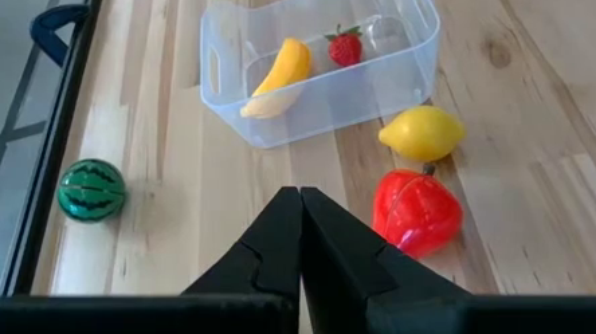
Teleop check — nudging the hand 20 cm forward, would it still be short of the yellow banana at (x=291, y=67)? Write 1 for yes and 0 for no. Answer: 1
